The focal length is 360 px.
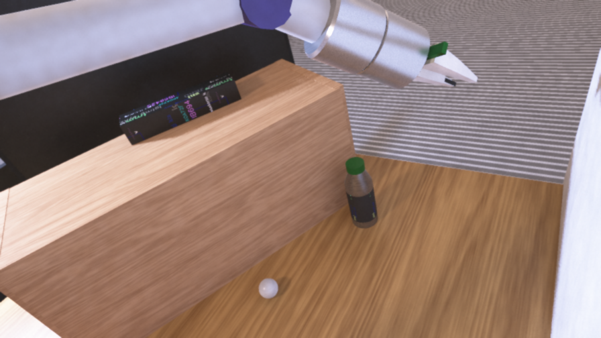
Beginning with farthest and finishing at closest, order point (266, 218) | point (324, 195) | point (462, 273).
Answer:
point (324, 195) > point (266, 218) > point (462, 273)

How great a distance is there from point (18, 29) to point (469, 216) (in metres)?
0.621

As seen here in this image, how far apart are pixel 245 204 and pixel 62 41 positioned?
37.7cm

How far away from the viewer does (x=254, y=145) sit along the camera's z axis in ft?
1.737

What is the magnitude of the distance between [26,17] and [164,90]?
555 millimetres

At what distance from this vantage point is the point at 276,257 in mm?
640

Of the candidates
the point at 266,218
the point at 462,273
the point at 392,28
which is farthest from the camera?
the point at 266,218

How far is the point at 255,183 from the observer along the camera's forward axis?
22.05 inches

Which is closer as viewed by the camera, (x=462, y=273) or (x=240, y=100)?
(x=462, y=273)

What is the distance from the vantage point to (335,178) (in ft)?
2.134

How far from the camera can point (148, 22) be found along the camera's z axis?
0.831 ft

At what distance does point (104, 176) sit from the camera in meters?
0.528

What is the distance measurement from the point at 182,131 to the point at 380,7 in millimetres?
362

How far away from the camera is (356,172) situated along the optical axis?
575mm

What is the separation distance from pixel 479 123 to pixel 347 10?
2005mm

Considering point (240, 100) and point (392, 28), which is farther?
point (240, 100)

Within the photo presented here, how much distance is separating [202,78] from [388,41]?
0.523 metres

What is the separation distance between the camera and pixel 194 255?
55.8 cm

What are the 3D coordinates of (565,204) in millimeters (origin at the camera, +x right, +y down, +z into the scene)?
(393, 52, 538)

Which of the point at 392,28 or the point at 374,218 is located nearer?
the point at 392,28

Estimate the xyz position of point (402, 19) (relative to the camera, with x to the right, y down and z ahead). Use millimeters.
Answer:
(103, -151, 367)

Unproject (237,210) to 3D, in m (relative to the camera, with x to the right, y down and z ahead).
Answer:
(-0.098, 0.064, 0.564)

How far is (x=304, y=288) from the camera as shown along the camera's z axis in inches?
22.82
